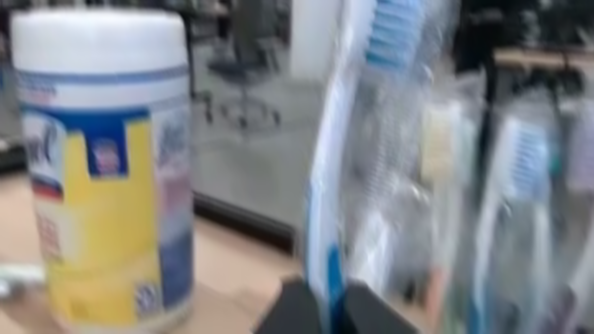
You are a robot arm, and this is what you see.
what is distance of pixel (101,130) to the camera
Pixel (101,130) sits about 311mm away.
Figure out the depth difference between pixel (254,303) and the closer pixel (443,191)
Estimated 194mm.
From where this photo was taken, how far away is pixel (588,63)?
About 2660mm from the camera.
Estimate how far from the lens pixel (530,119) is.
About 222mm.
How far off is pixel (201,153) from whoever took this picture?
4011mm.
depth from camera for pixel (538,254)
I'd say 210mm.
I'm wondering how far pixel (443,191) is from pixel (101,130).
approx 199mm
